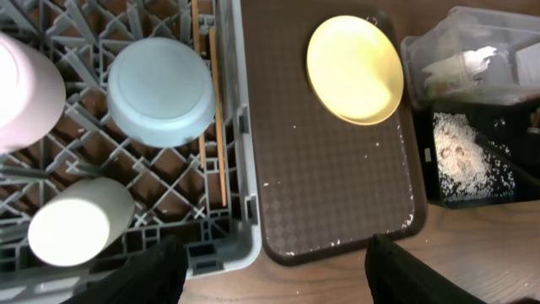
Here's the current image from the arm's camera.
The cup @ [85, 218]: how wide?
5.9 centimeters

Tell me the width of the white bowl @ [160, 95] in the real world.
10.0 centimeters

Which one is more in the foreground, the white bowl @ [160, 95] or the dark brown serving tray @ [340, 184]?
the white bowl

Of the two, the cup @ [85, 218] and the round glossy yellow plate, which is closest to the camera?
the cup

